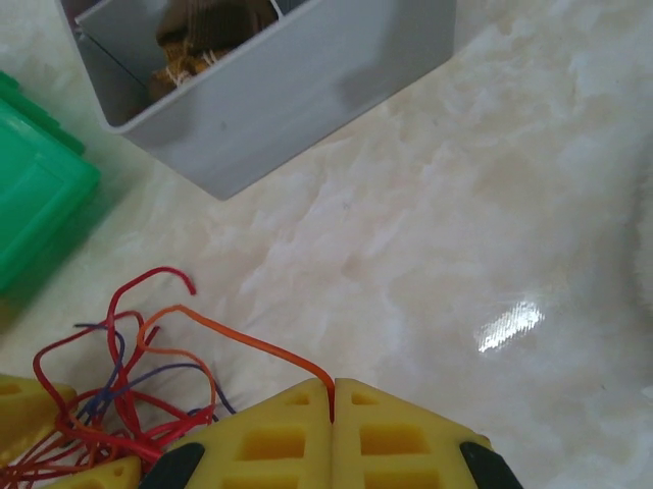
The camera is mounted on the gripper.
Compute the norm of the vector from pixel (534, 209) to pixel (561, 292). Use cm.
roughly 3.9 centimeters
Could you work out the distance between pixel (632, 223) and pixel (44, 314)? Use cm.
roughly 30.9 centimeters
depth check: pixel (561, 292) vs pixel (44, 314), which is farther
pixel (44, 314)
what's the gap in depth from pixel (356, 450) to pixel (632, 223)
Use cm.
roughly 10.6 centimeters
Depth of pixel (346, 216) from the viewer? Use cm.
roughly 20.2 centimeters
